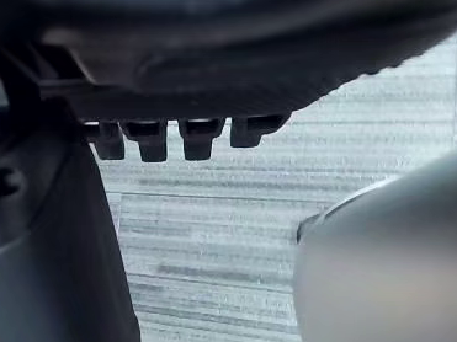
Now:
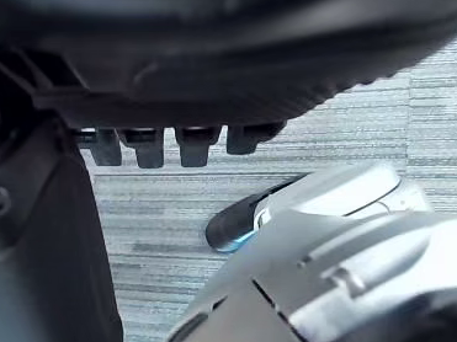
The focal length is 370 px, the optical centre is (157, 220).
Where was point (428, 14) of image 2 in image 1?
on the gripper
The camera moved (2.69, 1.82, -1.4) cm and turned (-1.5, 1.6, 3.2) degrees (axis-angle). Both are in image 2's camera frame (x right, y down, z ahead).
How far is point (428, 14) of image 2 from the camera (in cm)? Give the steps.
Match in image 1: it moves with the camera, so can't triangulate
Estimated depth ≈ 4.8 cm
